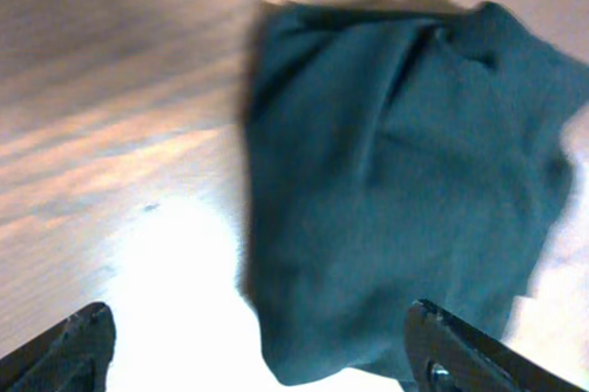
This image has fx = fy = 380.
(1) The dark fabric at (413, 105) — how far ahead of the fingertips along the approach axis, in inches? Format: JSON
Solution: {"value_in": 4.4}
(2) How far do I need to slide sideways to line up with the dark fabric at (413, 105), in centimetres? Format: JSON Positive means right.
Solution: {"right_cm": 7.5}
